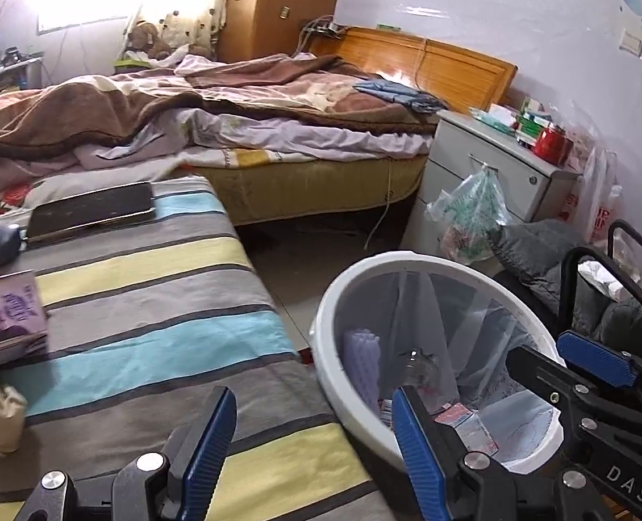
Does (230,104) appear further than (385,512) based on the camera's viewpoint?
Yes

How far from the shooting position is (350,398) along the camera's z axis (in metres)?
0.209

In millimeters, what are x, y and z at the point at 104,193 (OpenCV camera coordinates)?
(-255, -88, 355)

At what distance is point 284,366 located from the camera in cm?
22.2

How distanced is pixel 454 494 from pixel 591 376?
0.164 metres

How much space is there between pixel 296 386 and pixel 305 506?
79mm

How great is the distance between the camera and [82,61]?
1.861 meters

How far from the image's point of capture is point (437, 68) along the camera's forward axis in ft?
4.273

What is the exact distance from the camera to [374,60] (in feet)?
5.296

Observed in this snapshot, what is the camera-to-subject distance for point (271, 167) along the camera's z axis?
2.735 ft

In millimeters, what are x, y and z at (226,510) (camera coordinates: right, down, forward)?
(-49, 127, 141)

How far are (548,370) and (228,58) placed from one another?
2.698 metres

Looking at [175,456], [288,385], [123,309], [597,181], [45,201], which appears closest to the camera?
[175,456]

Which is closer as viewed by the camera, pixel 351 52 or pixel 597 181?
pixel 597 181

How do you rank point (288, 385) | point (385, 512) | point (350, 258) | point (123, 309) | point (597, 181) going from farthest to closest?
point (350, 258) > point (597, 181) > point (123, 309) > point (288, 385) > point (385, 512)

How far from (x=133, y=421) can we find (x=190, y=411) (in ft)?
0.119

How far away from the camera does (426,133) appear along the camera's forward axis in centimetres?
105.1

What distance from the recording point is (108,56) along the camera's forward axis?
1.935 m

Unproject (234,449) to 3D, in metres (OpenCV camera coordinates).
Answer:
(-0.049, 0.105, 0.171)

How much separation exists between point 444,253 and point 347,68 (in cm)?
103.8

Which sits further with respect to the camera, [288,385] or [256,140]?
[256,140]

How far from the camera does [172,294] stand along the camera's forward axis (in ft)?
0.844

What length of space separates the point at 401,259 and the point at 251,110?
0.747 m
